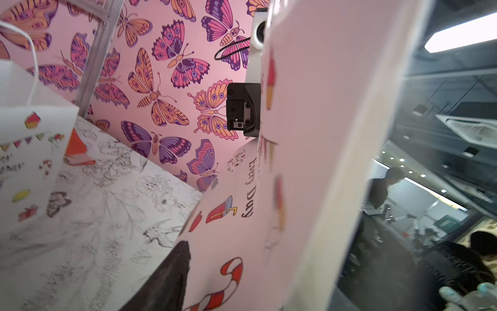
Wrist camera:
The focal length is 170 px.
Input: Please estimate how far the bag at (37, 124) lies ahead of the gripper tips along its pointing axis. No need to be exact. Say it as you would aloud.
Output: eight inches
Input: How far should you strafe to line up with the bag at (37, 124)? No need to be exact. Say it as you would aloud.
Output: thirteen inches left
